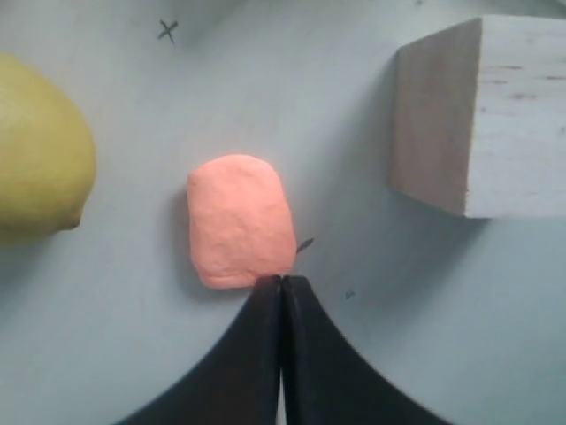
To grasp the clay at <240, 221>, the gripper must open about 4.1 centimeters.
